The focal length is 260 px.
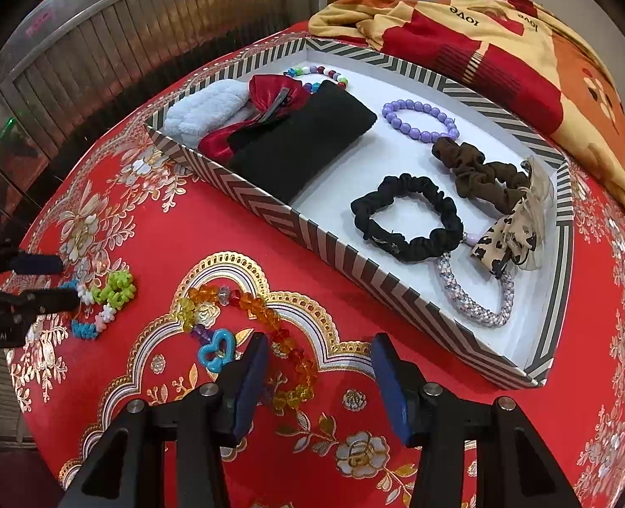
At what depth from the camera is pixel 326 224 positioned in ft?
0.506

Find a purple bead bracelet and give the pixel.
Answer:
(418, 119)

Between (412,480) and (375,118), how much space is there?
9.15 inches

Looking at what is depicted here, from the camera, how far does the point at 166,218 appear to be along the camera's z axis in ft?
0.546

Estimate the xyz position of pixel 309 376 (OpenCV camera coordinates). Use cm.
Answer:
(-0.1, 6.0, 11.7)

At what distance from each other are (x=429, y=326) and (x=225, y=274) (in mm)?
113

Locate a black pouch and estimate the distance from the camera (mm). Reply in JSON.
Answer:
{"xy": [301, 144], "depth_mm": 142}

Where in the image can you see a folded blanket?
(502, 39)

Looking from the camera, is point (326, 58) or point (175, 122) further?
point (326, 58)

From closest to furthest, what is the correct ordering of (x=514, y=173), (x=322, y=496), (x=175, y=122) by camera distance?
(x=322, y=496), (x=514, y=173), (x=175, y=122)

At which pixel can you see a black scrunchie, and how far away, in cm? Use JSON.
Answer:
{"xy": [410, 217], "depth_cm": 15.4}

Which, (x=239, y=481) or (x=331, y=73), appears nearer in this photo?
(x=239, y=481)

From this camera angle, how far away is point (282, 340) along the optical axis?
12.5cm

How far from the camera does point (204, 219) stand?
0.535 feet

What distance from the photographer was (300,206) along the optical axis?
16.2 cm

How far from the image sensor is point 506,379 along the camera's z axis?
90mm

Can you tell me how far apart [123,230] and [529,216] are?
28.8 centimetres

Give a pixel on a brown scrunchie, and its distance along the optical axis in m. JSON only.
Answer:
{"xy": [477, 173], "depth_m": 0.150}

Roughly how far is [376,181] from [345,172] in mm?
22

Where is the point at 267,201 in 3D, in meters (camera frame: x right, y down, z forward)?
(-0.022, -0.026, 0.124)

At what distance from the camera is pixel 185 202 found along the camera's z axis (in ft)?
0.561

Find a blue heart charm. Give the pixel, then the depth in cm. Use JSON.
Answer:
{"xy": [204, 353], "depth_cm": 11.8}

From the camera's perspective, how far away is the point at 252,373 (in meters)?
0.088
